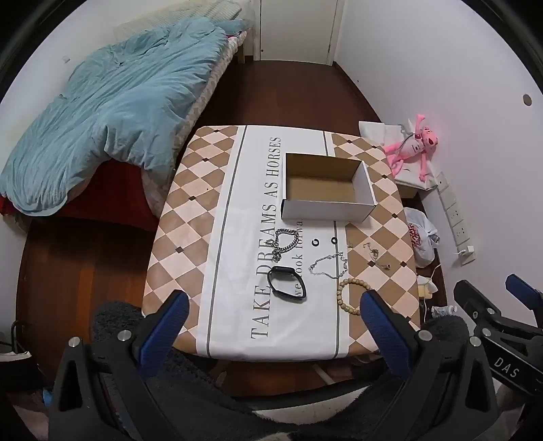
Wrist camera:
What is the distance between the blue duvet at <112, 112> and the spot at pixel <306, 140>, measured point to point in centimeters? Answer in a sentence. distance from the blue duvet at <112, 112> to the spot at pixel <306, 140> is roughly 53.7 centimeters
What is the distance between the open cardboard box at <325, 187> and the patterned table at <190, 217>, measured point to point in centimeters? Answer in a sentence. distance from the open cardboard box at <325, 187> to the patterned table at <190, 217> is roughly 30.6 centimeters
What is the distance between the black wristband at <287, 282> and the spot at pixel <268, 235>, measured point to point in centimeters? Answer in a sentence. distance from the black wristband at <287, 282> to the spot at pixel <268, 235> is roughly 9.8 centimeters
